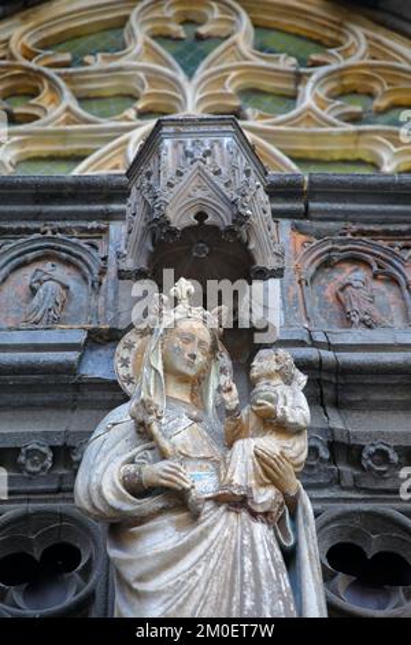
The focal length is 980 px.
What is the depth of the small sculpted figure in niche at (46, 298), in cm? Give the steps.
Endpoints: (50, 261), (41, 326)
True size ≈ 39.1 cm
Size in pixels = √((50 - 41)² + (326 - 261)²) = 66 px
Distance = focal length × true size / size in pixels = 980 × 39.1 / 66 = 580.6 cm
